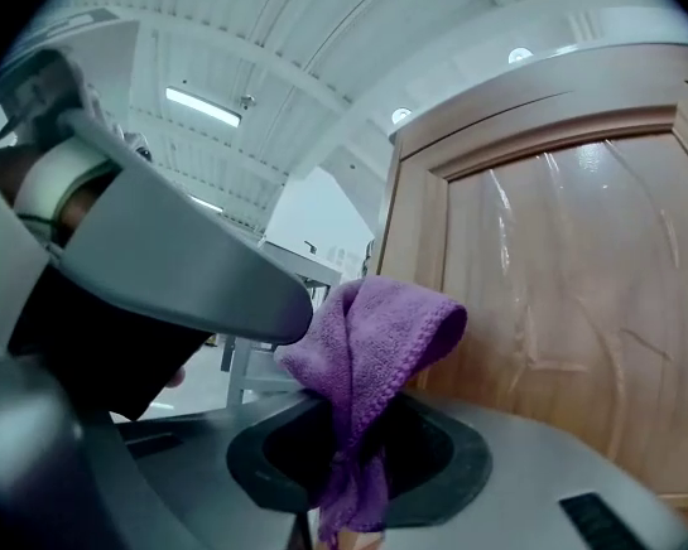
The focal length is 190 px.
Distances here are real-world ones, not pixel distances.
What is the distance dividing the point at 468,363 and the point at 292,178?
3.856 m

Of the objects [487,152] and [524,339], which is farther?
[487,152]

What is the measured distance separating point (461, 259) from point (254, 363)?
1120mm

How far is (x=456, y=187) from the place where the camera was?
12.4 cm

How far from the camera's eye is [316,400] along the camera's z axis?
0.076 meters

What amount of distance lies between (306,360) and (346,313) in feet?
0.114

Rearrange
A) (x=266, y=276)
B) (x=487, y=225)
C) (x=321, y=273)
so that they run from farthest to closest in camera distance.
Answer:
(x=321, y=273) > (x=487, y=225) > (x=266, y=276)

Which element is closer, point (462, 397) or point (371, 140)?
point (462, 397)

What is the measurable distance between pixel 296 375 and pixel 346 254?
4.180 m

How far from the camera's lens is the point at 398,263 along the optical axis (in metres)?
0.139

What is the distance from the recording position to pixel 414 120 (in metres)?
0.188

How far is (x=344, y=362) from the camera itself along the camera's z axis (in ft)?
0.290

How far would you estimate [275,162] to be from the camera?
3.063m

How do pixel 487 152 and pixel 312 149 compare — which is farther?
pixel 312 149

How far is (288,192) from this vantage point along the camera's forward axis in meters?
3.262

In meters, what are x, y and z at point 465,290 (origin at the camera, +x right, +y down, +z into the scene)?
(0.070, 0.008, 0.097)

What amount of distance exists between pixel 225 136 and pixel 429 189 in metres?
3.792

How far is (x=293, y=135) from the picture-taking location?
2496mm

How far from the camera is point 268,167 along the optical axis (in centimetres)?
318.7

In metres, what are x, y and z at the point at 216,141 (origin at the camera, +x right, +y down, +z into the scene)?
(-2.181, -2.282, 2.636)

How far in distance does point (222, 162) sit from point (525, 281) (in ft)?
14.603

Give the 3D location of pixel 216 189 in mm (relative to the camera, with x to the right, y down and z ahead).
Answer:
(-3062, -2074, 4030)

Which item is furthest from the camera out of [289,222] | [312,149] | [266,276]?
[289,222]
